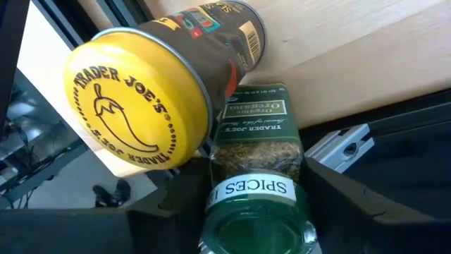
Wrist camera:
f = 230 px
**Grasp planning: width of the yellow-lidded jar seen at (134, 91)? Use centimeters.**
5

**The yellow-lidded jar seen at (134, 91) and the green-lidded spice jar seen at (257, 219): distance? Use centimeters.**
6

